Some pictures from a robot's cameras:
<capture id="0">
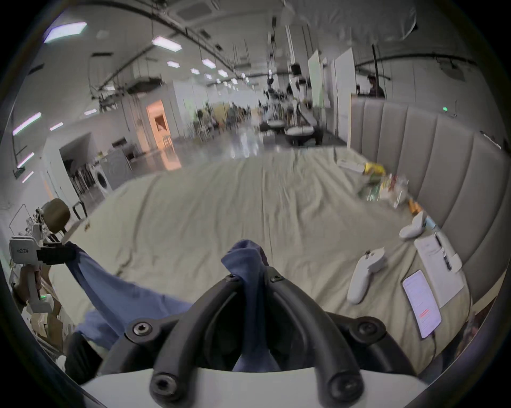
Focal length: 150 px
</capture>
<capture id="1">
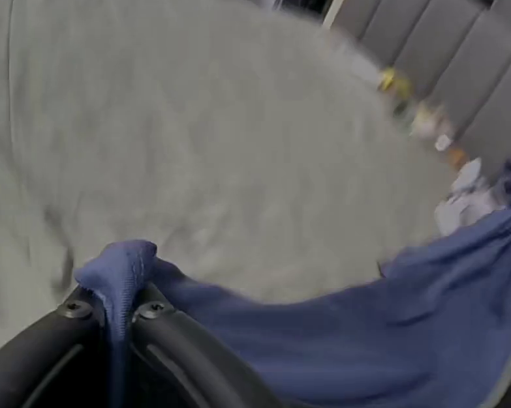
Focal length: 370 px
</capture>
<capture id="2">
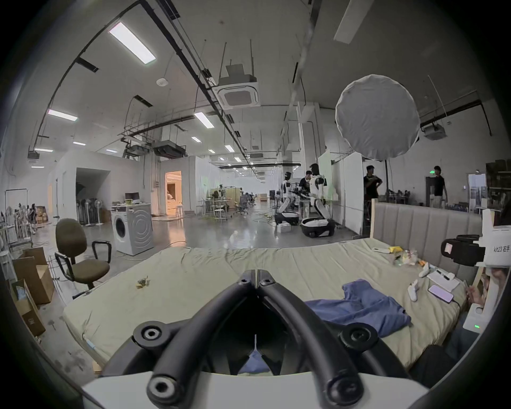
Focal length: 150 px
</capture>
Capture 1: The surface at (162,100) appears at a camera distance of 0.5 meters.
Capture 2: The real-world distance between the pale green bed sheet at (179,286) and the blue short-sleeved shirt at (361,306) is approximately 0.8 meters.
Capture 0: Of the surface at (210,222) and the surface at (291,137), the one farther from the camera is the surface at (291,137).
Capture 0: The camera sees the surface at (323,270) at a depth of 0.3 meters.
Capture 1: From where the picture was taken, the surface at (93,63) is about 0.5 meters away.
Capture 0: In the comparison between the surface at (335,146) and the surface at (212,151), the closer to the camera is the surface at (335,146).
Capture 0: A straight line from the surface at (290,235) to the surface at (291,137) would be 2.6 meters long.
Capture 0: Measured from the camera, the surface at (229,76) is 5.2 meters away.
